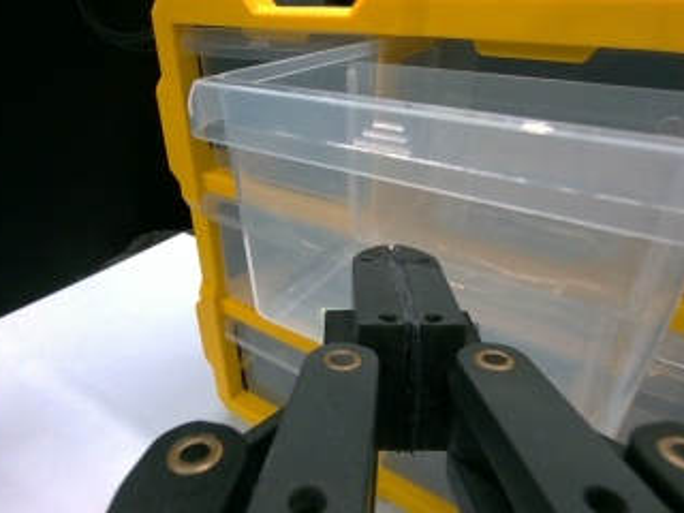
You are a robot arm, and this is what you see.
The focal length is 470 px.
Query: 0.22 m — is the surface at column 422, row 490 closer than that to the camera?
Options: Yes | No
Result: No
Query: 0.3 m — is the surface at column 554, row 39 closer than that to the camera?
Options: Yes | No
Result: Yes
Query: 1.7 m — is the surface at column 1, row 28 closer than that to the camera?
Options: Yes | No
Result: Yes
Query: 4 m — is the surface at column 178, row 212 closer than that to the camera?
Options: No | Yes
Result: Yes
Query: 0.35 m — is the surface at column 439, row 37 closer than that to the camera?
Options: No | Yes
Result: Yes
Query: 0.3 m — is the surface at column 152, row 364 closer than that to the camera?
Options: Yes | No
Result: No
